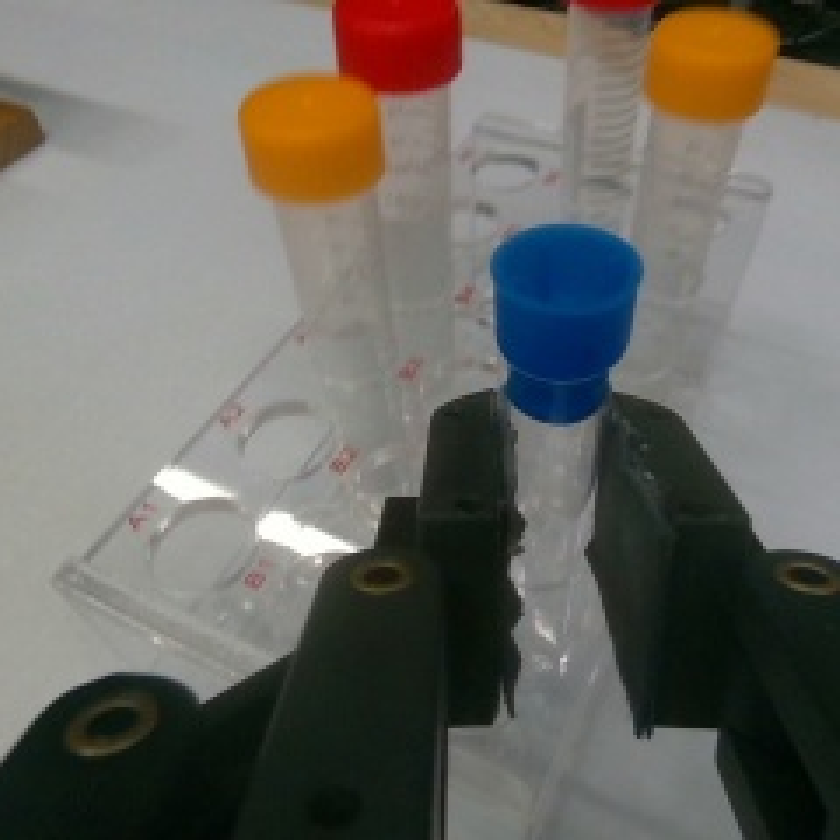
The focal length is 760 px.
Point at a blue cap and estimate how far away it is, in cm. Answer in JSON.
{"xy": [565, 267], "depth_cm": 7.0}
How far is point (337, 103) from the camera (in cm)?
11.0
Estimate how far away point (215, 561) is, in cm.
12.2
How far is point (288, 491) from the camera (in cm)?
13.1
